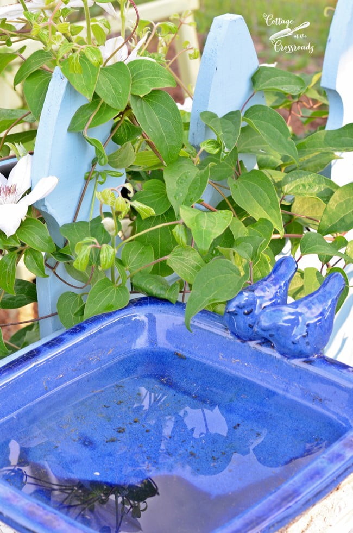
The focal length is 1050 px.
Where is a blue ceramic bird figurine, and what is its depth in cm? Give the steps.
Pixel: (302, 321)
Edges: (272, 343), (345, 282)
Size in pixels = √((345 − 272)² + (343 − 282)²) = 95 px
Actual size ≈ 9.2 cm
Depth = focal length × actual size ÷ size in pixels = 1050 × 9.2 ÷ 95 = 101.7 cm
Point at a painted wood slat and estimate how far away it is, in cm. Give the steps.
Pixel: (71, 180)
Edges: (54, 330), (60, 71)
Size in pixels = √((60 − 54)² + (330 − 71)²) = 259 px
Actual size ≈ 27.9 cm
Depth = focal length × actual size ÷ size in pixels = 1050 × 27.9 ÷ 259 = 113.1 cm
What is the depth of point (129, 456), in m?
0.957
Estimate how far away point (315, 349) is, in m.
1.020
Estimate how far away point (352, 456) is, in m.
0.886
